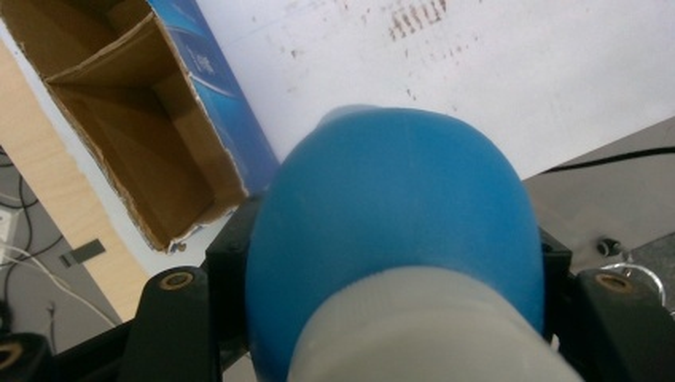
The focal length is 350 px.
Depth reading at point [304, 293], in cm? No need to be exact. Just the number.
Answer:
7
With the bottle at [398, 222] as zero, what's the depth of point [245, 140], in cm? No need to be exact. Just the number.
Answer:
26
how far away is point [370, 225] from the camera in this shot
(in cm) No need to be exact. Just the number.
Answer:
7
